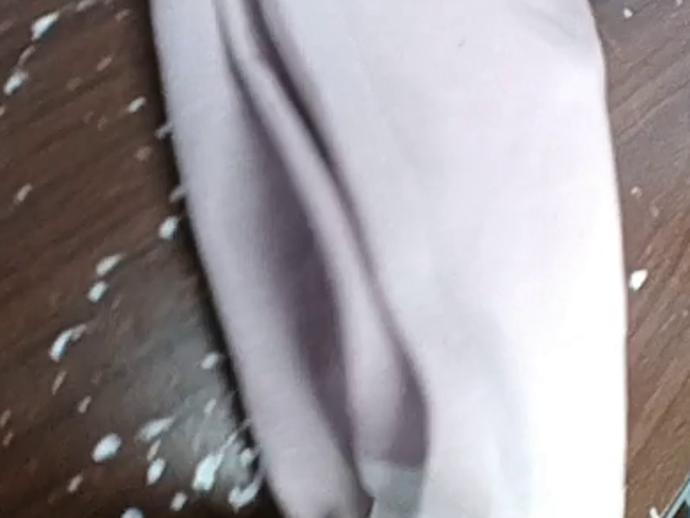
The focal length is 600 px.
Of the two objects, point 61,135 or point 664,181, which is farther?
point 664,181

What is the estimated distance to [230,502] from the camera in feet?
0.307

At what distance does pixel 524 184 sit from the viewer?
111mm

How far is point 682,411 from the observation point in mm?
153

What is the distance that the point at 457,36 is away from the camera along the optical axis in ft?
0.349

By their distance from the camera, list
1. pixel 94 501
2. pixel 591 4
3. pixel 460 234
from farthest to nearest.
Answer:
pixel 591 4 > pixel 460 234 > pixel 94 501

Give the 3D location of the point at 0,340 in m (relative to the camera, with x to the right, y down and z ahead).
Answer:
(-0.052, 0.012, 0.079)

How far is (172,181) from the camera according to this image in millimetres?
94

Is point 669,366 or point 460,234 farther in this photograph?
point 669,366

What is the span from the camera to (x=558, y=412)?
4.42 inches

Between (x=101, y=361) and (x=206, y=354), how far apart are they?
0.056ft

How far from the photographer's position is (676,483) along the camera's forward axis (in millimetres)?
152

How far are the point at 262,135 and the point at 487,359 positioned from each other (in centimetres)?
5.4

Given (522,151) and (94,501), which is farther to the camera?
(522,151)

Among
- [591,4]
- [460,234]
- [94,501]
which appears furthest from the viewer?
[591,4]

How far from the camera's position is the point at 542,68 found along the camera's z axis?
0.373 ft

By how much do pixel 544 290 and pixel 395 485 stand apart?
0.156ft

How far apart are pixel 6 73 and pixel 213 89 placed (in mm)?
35

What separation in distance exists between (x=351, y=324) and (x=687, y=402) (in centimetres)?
12.3

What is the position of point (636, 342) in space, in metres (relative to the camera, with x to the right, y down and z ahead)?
(0.077, 0.021, 0.143)

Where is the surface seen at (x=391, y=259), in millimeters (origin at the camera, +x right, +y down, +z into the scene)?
(7, 0, 95)

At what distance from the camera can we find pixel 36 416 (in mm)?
81

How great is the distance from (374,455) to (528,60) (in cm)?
8.1
